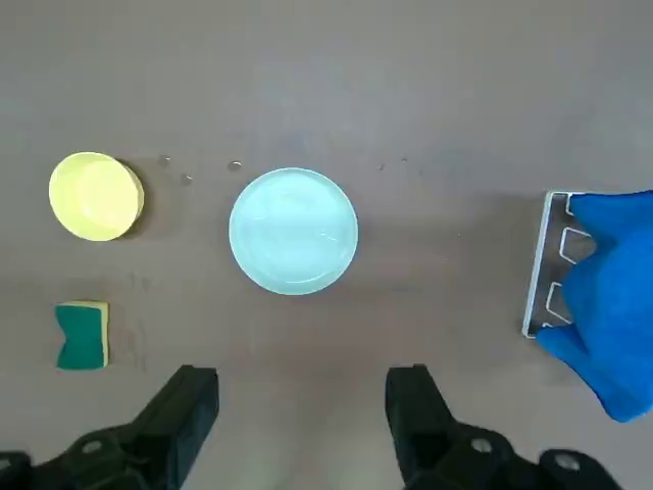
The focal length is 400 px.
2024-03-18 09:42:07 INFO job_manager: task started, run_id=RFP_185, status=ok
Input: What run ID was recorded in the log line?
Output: The recorded run ID was RFP_185.
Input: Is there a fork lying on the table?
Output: No, there is no fork on the table.
Input: Estimate, in the real 3D scene, the distance from the small white rack near 546,264 to the IKEA plate near 292,231. Use a full sentence.
Output: Measured in 3D, the distance from the small white rack near 546,264 to the IKEA plate near 292,231 is 0.389 m.
Input: Length of the straight line joining the surface at 632,458 and the yellow dish near 96,197? Use a full sentence.
Output: The actual distance between the surface at 632,458 and the yellow dish near 96,197 is close to 0.970 m.
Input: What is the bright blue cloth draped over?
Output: The blue cloth is draped over a wire rack.
Input: Please tell me the depth of the IKEA plate near 292,231 as seen from the camera. Use a full sentence.
Output: From the lens, the IKEA plate near 292,231 is about 0.580 m away.
Input: camera to the surface at 277,249 distance pls
Use a full sentence.
Output: The surface at 277,249 has a depth from the camera of 0.585 m.
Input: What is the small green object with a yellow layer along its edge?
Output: A sponge
